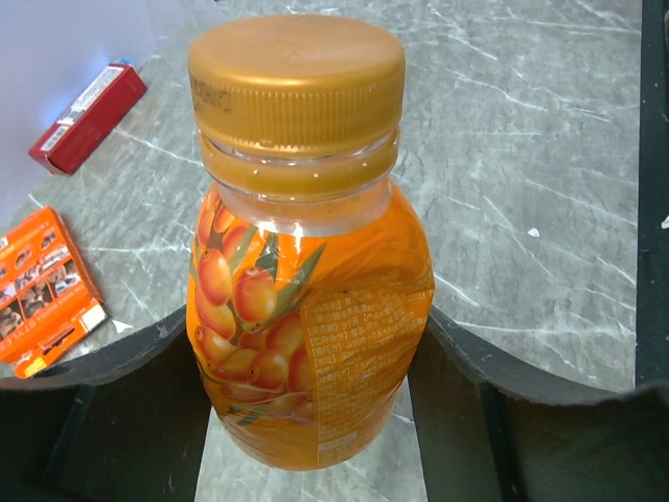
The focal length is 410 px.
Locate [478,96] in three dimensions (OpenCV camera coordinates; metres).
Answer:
(0.157, -0.169, 0.439)

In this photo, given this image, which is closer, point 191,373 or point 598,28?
point 191,373

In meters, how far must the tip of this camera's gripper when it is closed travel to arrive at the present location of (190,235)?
0.32

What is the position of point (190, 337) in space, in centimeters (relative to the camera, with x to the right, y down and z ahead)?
(-3.3, 1.9, 9.5)

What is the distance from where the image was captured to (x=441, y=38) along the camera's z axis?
51.2 centimetres

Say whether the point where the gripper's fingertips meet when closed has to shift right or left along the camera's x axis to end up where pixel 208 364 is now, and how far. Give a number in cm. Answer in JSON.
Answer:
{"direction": "left", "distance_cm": 2.2}

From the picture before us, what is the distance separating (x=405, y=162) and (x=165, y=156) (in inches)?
12.25

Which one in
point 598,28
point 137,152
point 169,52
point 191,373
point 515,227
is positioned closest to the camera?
point 191,373

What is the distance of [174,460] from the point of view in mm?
98

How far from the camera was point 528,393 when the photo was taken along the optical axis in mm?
63

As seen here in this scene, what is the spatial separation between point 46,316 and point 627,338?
1.613 feet

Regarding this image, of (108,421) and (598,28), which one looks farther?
(598,28)

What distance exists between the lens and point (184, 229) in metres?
0.44

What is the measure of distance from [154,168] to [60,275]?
173 millimetres

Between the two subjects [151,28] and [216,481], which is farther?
[151,28]

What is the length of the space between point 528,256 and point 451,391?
0.887 ft

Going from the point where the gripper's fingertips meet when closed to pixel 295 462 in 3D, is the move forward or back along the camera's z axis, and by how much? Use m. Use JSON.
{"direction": "back", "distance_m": 0.028}

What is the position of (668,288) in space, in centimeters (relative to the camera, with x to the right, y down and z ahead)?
(24.0, 2.5, 29.0)

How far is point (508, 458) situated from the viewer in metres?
0.06

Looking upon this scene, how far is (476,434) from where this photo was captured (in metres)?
0.07

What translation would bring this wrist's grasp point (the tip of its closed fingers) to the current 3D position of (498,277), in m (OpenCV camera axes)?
(0.136, 0.001, 0.174)

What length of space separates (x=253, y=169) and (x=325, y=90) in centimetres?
1.8

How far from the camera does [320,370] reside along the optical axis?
95 millimetres

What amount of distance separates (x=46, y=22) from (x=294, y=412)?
0.70 meters

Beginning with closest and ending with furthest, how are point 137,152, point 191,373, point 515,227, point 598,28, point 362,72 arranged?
point 362,72, point 191,373, point 515,227, point 598,28, point 137,152

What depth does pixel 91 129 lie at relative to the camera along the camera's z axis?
567 mm

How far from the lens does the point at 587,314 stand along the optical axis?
291 millimetres
